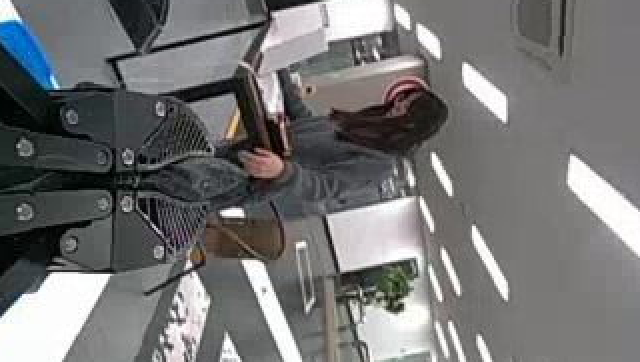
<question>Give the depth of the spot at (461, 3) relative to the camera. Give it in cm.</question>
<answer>491</answer>
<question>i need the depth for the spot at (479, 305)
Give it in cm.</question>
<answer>693</answer>
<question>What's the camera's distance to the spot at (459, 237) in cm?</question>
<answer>733</answer>
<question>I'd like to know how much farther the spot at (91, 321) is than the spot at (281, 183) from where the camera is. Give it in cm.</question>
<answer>42</answer>
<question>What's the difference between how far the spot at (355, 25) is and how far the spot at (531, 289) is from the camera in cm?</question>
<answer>346</answer>
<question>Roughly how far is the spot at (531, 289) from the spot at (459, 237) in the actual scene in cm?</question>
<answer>286</answer>
